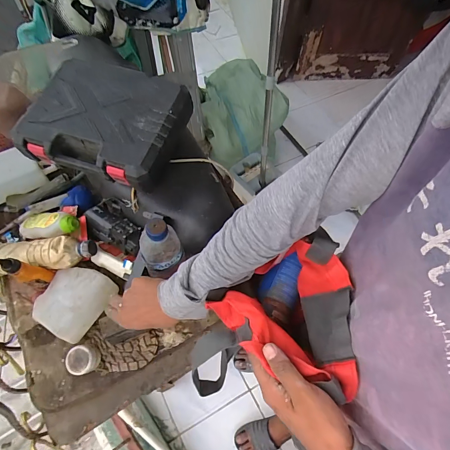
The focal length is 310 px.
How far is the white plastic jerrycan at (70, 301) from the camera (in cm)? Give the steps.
Endpoints: (97, 270), (49, 332)
Real size ≈ 14.4 cm
Size in pixels = √((97 − 49)² + (332 − 270)²) = 78 px
Distance = focal length × real size ÷ size in pixels = 310 × 14.4 ÷ 78 = 57.2 cm
